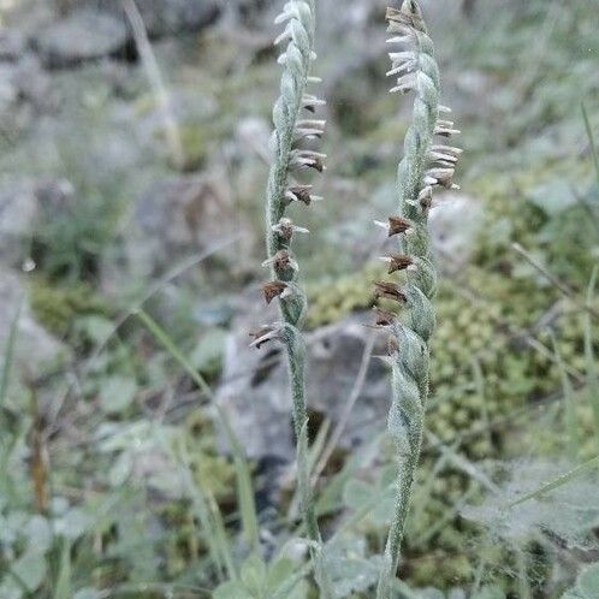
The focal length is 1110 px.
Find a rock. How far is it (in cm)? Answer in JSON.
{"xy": [325, 385], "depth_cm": 48.0}
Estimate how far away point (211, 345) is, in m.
0.566
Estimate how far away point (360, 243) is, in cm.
60.3
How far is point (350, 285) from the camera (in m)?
0.510
